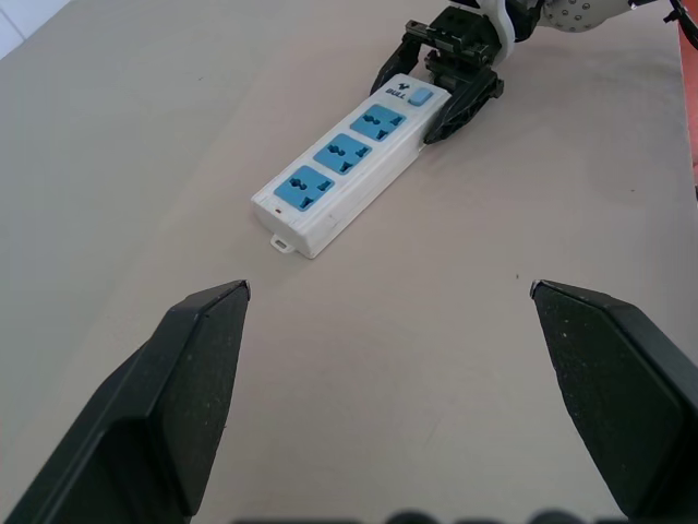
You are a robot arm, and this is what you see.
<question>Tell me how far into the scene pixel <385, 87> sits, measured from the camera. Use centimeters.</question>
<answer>35.9 centimeters</answer>
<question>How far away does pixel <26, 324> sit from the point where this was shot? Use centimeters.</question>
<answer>32.0 centimeters</answer>
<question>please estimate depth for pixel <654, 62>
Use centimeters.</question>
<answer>37.0 centimeters</answer>
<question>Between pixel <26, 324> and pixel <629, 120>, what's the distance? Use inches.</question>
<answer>19.5 inches</answer>
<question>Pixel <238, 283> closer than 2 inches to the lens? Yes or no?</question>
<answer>no</answer>
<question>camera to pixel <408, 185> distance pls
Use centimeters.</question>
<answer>33.5 centimeters</answer>
